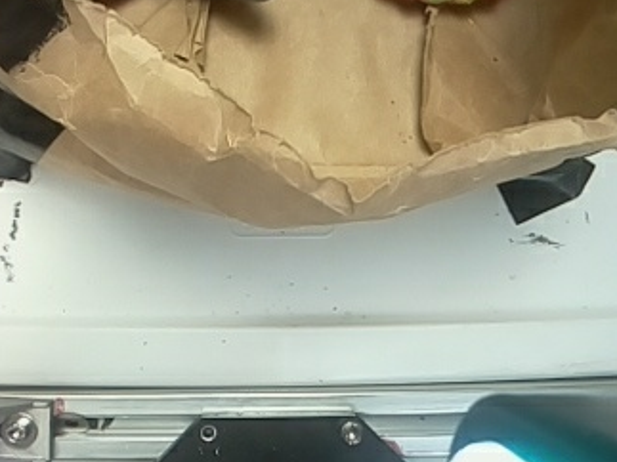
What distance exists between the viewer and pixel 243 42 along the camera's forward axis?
28.3cm

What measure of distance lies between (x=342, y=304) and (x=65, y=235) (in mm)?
127

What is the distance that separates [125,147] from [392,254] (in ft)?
0.505

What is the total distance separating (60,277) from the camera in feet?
0.873

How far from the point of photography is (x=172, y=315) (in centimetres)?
27.4

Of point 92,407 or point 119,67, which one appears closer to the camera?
point 119,67

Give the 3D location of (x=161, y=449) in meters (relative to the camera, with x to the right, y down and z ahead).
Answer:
(-0.064, 0.098, 0.274)

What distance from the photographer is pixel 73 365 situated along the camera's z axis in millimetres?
265

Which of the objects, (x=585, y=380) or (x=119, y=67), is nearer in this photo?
(x=119, y=67)

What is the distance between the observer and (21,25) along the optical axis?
0.155 metres

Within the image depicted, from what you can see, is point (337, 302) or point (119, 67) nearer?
point (119, 67)

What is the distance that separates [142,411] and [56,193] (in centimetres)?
10.5

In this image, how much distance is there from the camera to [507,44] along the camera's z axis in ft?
0.978

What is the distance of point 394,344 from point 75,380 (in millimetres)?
143

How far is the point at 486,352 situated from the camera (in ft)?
0.976

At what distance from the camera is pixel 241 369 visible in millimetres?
278

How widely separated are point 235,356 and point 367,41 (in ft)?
0.505

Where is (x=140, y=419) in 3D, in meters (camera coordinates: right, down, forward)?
(-0.073, 0.084, 0.272)

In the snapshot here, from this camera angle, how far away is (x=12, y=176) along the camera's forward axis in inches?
10.37

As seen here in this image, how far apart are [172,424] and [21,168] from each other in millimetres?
132

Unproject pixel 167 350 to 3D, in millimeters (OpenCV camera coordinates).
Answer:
(-61, 53, 273)
